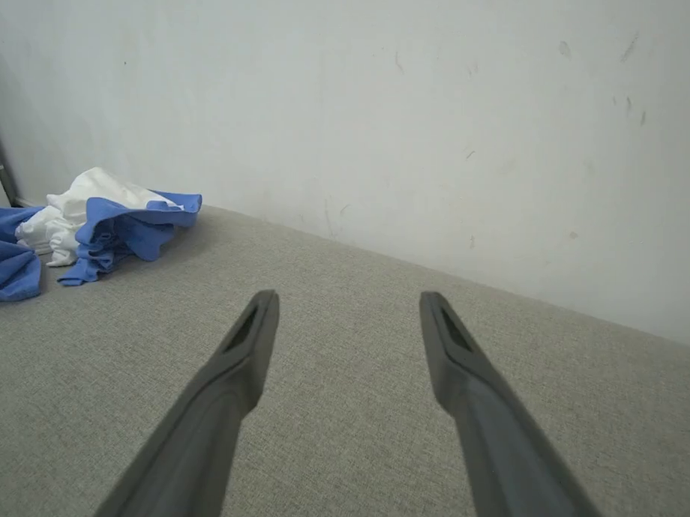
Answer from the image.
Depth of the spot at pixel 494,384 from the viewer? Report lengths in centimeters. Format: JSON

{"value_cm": 7.7}

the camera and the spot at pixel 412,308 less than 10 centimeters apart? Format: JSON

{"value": false}

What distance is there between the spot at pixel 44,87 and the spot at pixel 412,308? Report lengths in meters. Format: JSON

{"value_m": 1.217}

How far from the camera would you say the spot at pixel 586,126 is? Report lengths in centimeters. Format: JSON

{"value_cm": 42.1}

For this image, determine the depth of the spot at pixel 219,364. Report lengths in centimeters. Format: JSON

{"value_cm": 8.2}

